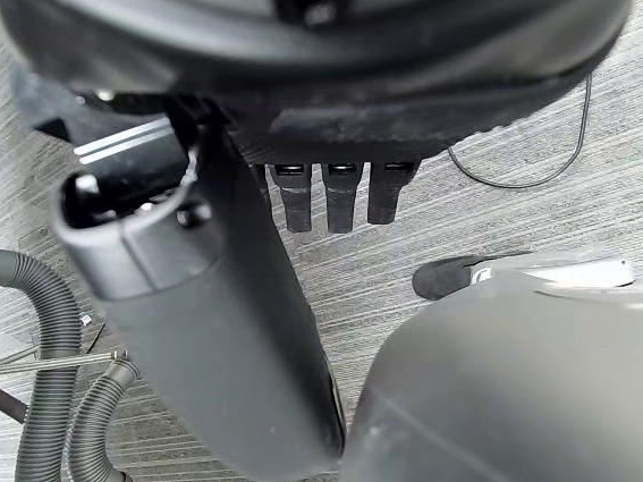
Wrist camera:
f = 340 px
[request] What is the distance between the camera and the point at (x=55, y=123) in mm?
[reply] about 53 mm
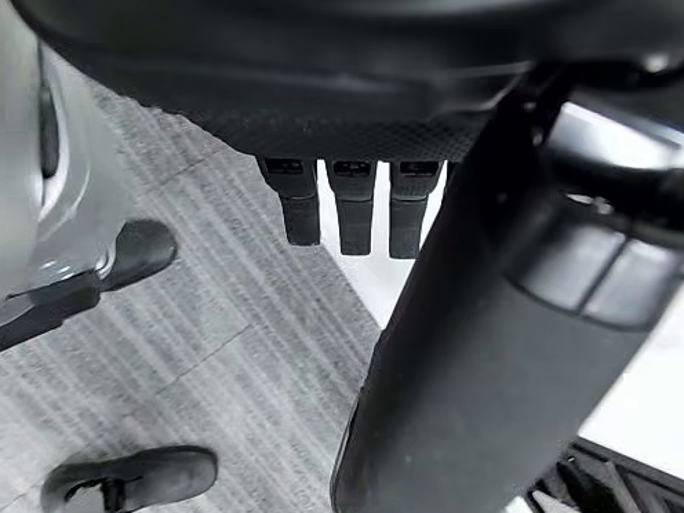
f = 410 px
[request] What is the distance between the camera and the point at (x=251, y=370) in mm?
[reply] about 569 mm
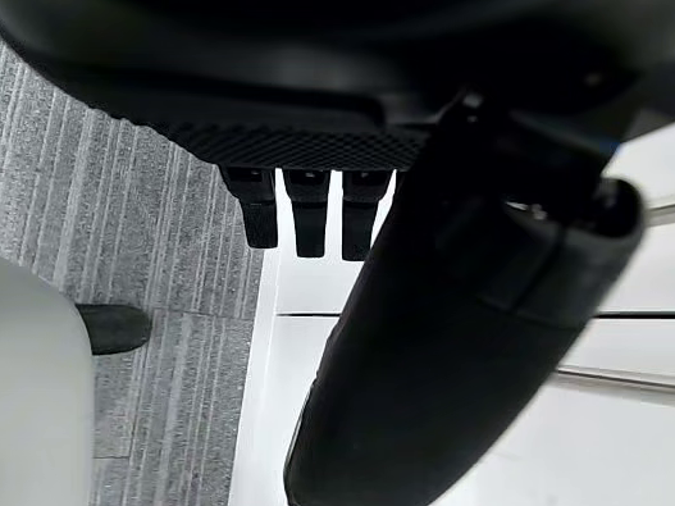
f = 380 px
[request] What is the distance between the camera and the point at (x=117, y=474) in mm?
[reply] about 501 mm
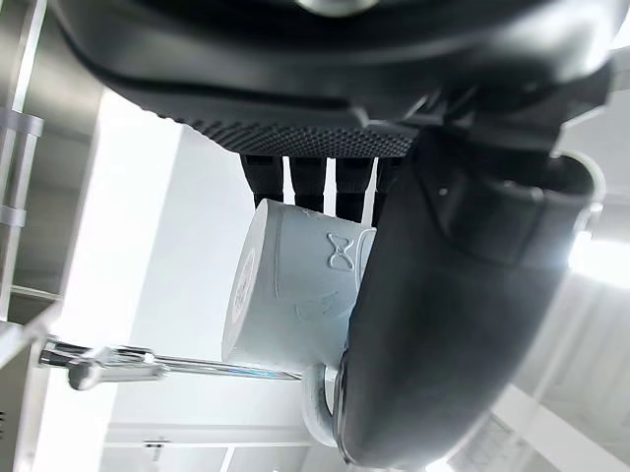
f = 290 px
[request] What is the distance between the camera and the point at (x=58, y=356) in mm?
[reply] about 380 mm
